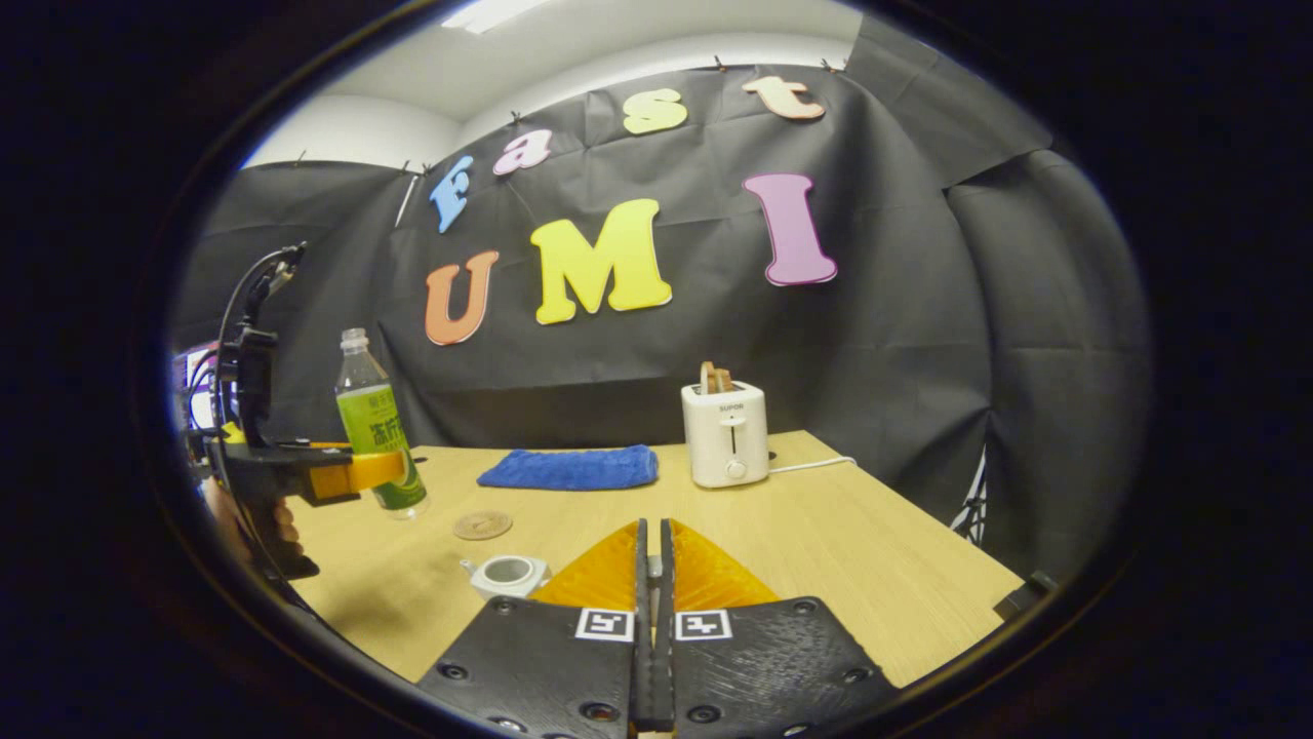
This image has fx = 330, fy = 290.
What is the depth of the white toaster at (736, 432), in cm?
51.1
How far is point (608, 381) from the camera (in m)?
0.750
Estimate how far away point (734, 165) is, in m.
0.646
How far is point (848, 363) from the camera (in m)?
0.626
